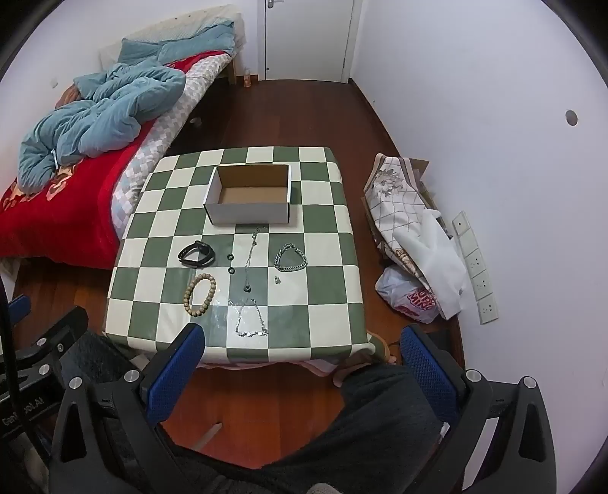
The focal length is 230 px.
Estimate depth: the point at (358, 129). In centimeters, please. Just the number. 149.7
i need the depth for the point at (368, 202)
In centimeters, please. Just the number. 93.0
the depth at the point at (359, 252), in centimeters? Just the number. 101.3
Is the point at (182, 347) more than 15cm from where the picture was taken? No
